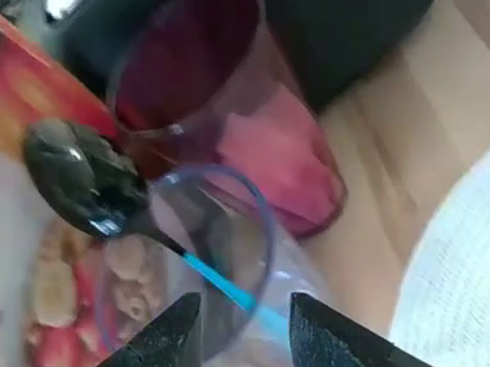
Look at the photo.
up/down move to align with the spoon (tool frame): 11 millimeters up
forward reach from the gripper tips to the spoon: 97 millimeters
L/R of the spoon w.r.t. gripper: left
